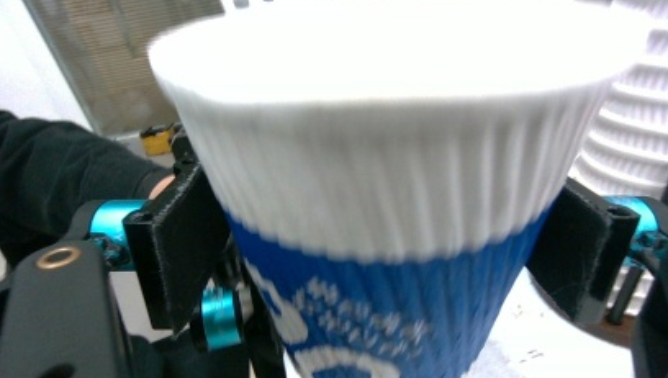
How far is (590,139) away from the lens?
0.652ft

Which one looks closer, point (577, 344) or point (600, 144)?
point (600, 144)

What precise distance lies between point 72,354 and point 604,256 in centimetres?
9.5

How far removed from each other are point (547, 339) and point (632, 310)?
0.050m

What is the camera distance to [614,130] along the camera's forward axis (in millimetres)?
182

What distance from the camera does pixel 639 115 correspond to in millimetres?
169

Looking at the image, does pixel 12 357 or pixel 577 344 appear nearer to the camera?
pixel 12 357

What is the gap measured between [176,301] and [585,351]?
0.787ft

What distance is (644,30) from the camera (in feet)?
0.502

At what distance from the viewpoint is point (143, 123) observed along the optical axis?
2309mm

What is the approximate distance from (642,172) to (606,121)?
3.1 centimetres

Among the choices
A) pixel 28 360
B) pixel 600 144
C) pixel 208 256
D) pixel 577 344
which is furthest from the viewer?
pixel 577 344

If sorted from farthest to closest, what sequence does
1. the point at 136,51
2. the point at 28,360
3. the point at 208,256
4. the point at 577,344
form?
the point at 136,51
the point at 577,344
the point at 208,256
the point at 28,360

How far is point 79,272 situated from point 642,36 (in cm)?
21.6

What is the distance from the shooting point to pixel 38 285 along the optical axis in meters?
0.058

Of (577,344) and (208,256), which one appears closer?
(208,256)

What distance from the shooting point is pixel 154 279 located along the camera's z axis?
0.243ft

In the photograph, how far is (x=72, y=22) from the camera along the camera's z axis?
1.937 metres

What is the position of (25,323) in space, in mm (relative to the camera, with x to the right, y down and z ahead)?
(-45, 20, 51)

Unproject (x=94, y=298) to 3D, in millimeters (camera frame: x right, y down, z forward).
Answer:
(-38, 17, 56)

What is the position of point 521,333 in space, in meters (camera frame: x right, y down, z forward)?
(0.121, 0.093, 0.228)

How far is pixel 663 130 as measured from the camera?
0.162m

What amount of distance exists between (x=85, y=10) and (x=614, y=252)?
2.540 metres
